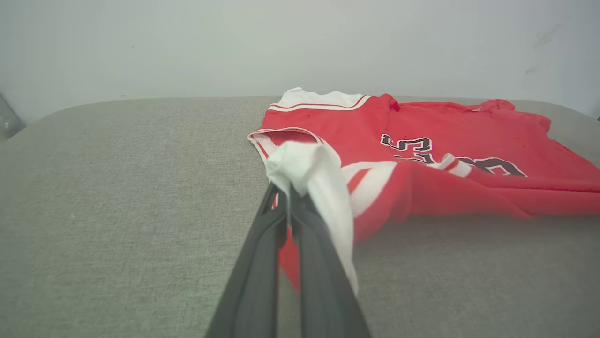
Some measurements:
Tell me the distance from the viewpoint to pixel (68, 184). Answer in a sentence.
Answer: The camera sees pixel (68, 184) at a depth of 0.218 metres.
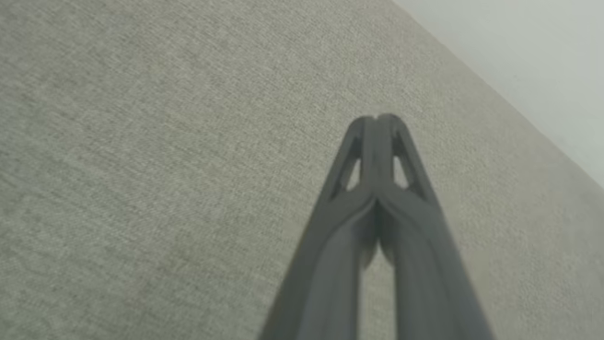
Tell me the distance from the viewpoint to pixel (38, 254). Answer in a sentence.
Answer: The camera sees pixel (38, 254) at a depth of 0.162 metres.
